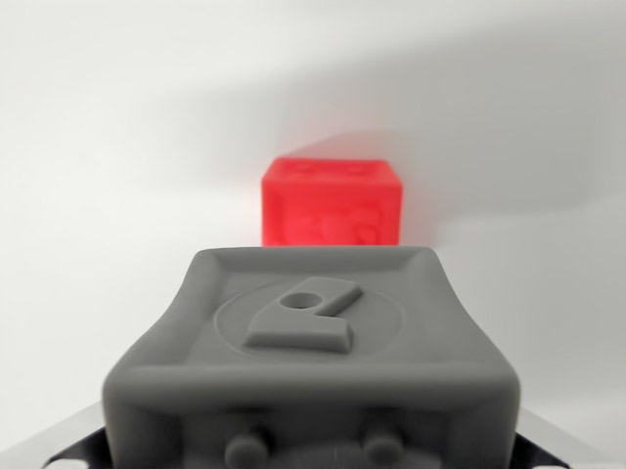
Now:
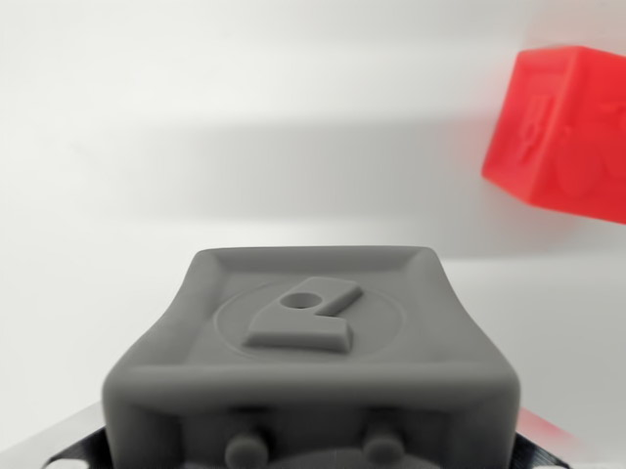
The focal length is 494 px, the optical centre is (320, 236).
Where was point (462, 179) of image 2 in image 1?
hidden
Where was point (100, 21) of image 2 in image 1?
out of view
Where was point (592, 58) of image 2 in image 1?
[277, 186]
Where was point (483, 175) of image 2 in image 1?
hidden
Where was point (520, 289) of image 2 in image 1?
hidden
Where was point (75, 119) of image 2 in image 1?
out of view
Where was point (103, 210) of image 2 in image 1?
out of view
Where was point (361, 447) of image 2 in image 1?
on the gripper
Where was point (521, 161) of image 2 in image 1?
hidden
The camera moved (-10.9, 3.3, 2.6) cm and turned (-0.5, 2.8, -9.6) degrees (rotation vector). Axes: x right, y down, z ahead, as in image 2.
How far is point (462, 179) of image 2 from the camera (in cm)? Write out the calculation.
In image 1: hidden, so can't triangulate
Depth ≈ 22.3 cm
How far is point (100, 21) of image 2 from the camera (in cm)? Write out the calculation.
In image 1: out of view, so can't triangulate
Depth ≈ 20.6 cm
